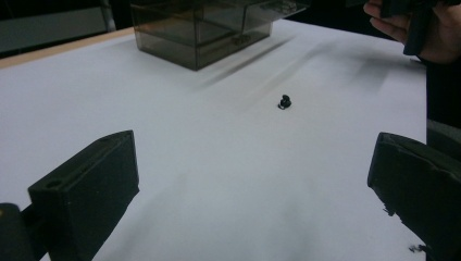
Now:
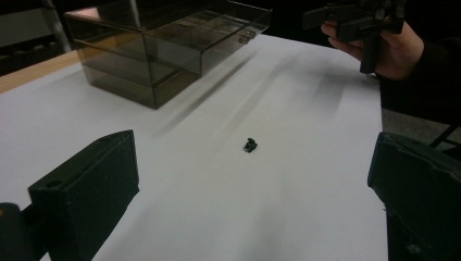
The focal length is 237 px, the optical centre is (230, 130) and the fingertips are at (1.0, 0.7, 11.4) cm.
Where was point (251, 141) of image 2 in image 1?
[286, 97]
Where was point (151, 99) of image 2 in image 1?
[193, 60]
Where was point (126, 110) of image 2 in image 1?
[168, 70]
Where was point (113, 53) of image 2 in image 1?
[163, 16]
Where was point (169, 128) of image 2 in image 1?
[206, 86]
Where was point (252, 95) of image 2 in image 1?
[289, 67]
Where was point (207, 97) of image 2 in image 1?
[244, 66]
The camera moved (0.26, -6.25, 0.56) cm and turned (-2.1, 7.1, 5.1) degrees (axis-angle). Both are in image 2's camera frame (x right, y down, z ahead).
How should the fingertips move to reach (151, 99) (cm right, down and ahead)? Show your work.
In image 1: (193, 60)
Lens distortion: small
With the camera's turn undone = (193, 60) rotated by (2.1, -7.1, -5.1) degrees = (155, 53)
Parallax in y = 53 - 99 = -46 px
Pixels from centre = 53 - 130 = -77 px
Depth = (focal length * move down - pixels from centre * move ahead) / parallax = (237 * (-6.25) - (-77) * 0.56) / (-46) = (-1481.25 - (-43.12)) / (-46) = -1438.13 / (-46) = 31.3 cm
Right of the camera = (x - centre x) * depth / focal length = (151 - 230) * 31.3 / 237 = -10.4 cm
Down from the camera = (y - centre y) * depth / focal length = (99 - 130) * 31.3 / 237 = -4.1 cm
From the fingertips = (right, down, depth) - fingertips = (-10.4, -4.1, 31.3) - (1.0, 0.7, 11.4) = (-11.4, -4.8, 19.9) cm
Would closing now pinch that exact spot? no
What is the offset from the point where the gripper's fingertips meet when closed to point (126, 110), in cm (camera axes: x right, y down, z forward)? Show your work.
In image 1: (168, 70)
Lens distortion: small
With the camera's turn undone = (168, 70) rotated by (2.1, -7.1, -5.1) degrees = (129, 65)
Parallax in y = 65 - 110 = -45 px
Pixels from centre = 65 - 130 = -65 px
Depth = (focal length * move down - pixels from centre * move ahead) / parallax = (237 * (-6.25) - (-65) * 0.56) / (-45) = (-1481.25 - (-36.4)) / (-45) = -1444.85 / (-45) = 32.1 cm
Right of the camera = (x - centre x) * depth / focal length = (126 - 230) * 32.1 / 237 = -14.1 cm
Down from the camera = (y - centre y) * depth / focal length = (110 - 130) * 32.1 / 237 = -2.7 cm
From the fingertips = (right, down, depth) - fingertips = (-14.1, -2.7, 32.1) - (1.0, 0.7, 11.4) = (-15.1, -3.4, 20.7) cm
Would closing now pinch that exact spot? no
